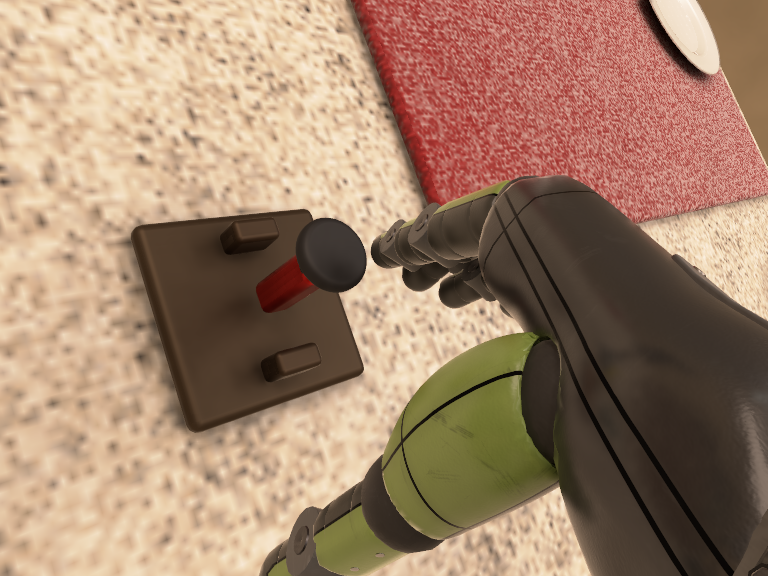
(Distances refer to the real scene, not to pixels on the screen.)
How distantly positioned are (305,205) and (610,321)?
0.27 metres

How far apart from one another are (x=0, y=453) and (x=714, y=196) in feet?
2.45

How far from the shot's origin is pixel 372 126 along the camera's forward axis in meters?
0.39

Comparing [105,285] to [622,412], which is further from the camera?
[105,285]

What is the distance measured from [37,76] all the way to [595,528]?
30.1 cm

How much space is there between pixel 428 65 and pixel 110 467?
34.4 cm

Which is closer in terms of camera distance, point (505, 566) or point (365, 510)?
point (365, 510)

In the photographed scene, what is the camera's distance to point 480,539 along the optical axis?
335 millimetres

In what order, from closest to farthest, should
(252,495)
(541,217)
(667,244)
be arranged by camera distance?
(541,217) → (252,495) → (667,244)

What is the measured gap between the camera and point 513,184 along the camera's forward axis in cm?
13.7

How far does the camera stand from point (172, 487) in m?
0.25

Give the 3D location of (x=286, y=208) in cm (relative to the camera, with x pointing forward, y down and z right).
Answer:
(32.9, -4.6, -5.6)

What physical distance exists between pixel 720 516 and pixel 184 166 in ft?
0.94

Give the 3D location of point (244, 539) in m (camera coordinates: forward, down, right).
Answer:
(0.257, 0.113, -0.063)

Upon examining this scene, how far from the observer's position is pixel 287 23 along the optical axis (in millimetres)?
377

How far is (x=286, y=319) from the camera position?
0.29 metres

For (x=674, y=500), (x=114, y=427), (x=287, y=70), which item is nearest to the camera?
(x=674, y=500)

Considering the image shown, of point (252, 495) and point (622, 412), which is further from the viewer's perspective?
point (252, 495)

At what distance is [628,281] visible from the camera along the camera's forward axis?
0.311 ft

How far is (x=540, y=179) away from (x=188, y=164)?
22.1 centimetres

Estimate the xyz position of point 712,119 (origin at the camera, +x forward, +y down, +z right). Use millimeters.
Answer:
(780, -231, 450)

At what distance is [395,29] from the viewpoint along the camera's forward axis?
0.42 m

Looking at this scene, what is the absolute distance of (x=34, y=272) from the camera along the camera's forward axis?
9.49 inches
